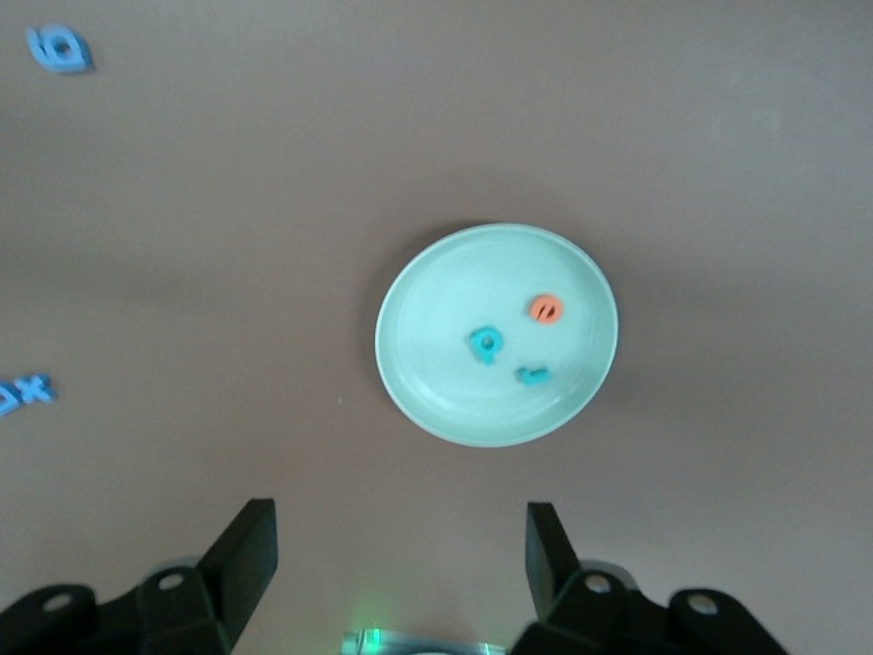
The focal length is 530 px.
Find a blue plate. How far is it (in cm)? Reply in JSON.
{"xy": [478, 280], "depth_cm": 43.0}
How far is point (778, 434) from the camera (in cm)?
50.3
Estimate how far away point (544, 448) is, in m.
0.502
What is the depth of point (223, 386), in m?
0.469
